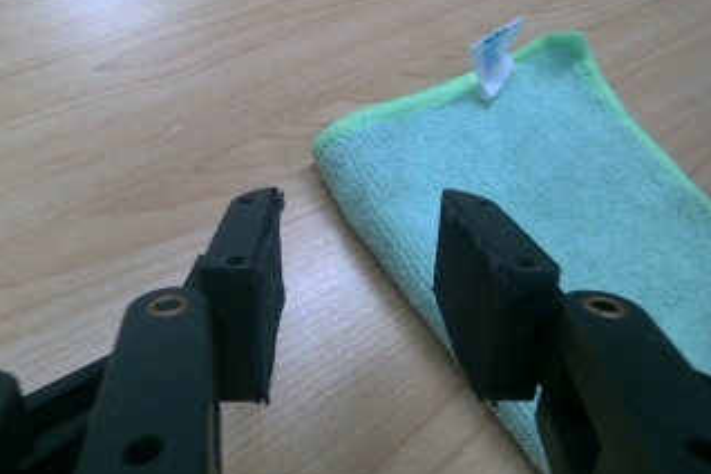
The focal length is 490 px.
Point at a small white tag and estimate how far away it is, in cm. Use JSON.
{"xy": [490, 57], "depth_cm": 17.1}
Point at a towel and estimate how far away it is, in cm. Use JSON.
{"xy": [544, 148], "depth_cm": 17.9}
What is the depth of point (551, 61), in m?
0.193
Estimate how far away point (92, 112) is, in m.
0.162
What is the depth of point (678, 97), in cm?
21.8
